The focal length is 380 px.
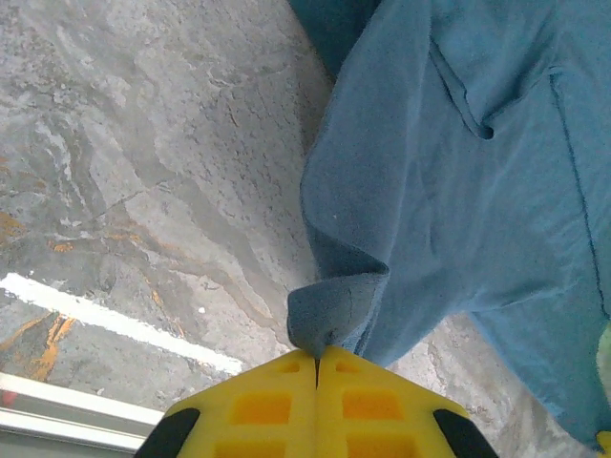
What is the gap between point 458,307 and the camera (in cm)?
30.7

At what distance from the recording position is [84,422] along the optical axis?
182mm

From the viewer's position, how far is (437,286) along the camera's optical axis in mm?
284

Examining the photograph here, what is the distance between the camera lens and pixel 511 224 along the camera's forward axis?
0.329 meters

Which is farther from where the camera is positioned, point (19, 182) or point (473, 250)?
point (473, 250)

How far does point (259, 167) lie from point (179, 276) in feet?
0.224

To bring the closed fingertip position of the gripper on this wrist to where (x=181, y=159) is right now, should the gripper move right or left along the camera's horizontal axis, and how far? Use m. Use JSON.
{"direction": "left", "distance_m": 0.061}

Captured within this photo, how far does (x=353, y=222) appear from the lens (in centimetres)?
19.3

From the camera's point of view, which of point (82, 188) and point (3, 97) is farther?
point (82, 188)

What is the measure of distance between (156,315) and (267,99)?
0.399ft

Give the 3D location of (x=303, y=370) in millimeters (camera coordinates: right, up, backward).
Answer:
(-1, -29, -77)

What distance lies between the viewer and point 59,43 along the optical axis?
139 mm

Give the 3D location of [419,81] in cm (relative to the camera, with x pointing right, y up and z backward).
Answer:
(6.3, 8.5, -21.4)

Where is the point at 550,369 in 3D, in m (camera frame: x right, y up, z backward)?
(0.266, -0.155, -0.410)

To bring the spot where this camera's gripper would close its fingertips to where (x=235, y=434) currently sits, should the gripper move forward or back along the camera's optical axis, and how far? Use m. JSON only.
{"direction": "back", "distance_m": 0.035}

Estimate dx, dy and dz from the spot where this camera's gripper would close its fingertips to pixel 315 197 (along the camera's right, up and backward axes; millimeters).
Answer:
(1, 51, -87)

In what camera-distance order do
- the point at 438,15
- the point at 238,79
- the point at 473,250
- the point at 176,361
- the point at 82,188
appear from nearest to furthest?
the point at 82,188 → the point at 238,79 → the point at 176,361 → the point at 438,15 → the point at 473,250

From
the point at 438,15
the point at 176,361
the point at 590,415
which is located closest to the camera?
the point at 176,361

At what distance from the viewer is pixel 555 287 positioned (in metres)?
0.383

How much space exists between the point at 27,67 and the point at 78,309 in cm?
10.1

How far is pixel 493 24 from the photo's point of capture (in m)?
0.249

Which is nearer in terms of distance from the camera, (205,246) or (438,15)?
(205,246)

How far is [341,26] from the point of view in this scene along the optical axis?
194 mm

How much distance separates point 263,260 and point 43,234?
0.103 m

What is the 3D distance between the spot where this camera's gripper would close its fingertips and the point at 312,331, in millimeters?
10

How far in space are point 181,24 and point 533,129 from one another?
0.935ft

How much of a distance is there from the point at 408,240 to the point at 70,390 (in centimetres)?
21.2
